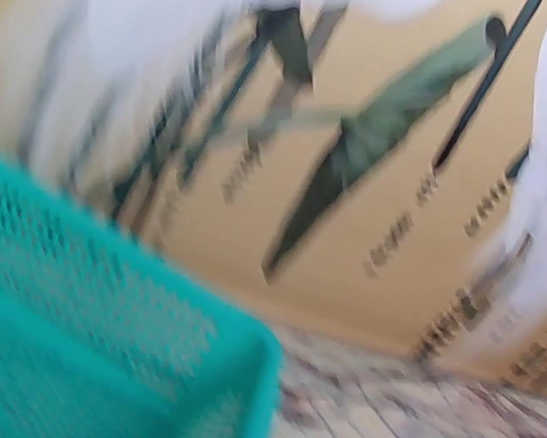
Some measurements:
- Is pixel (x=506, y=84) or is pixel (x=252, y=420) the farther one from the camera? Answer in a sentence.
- The more distant is pixel (x=506, y=84).
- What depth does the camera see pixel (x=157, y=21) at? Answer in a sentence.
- It's about 0.440m away.
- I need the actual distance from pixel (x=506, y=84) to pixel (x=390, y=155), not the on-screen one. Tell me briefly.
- Close to 0.143m.
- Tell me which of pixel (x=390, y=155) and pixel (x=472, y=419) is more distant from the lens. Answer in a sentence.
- The farther one is pixel (x=472, y=419).
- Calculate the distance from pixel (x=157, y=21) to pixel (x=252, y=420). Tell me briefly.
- Somewhere around 0.318m.
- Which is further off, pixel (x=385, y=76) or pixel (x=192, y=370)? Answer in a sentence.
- Pixel (x=385, y=76) is further away.
